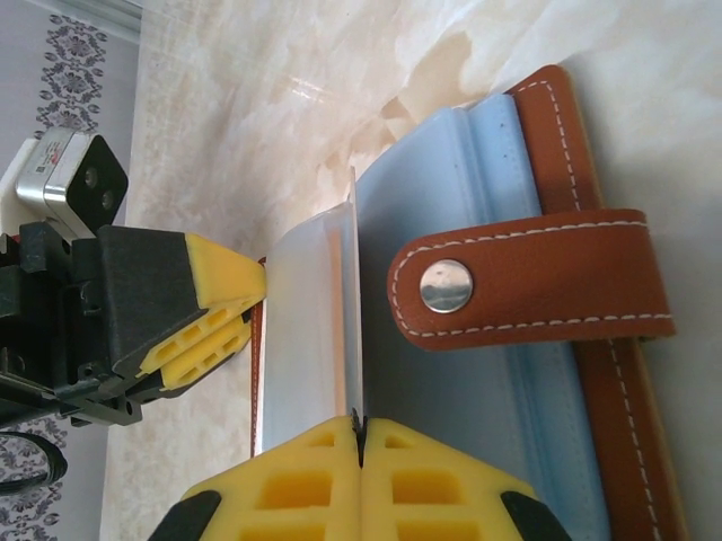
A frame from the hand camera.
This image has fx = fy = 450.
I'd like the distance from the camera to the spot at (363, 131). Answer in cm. approx. 16.5 cm
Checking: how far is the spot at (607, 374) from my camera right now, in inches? approx. 3.2 in
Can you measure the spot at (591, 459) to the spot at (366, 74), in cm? approx. 14.6 cm
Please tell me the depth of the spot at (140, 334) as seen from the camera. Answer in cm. approx. 16.0 cm
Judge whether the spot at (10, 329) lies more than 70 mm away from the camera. yes
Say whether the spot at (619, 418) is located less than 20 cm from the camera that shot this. yes
